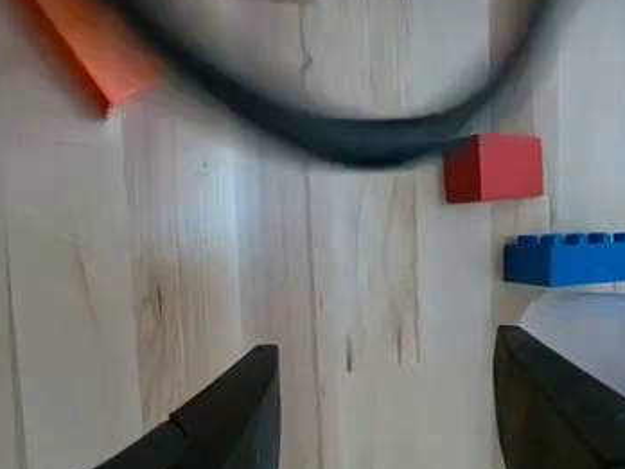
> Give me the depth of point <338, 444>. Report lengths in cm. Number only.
26.6
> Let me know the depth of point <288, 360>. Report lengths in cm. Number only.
25.6
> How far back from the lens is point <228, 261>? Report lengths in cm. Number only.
24.4
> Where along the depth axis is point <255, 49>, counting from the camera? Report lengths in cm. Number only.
24.8
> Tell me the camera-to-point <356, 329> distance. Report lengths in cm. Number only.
26.8
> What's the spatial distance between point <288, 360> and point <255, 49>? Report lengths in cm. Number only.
13.3
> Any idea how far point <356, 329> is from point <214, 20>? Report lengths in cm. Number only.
14.6
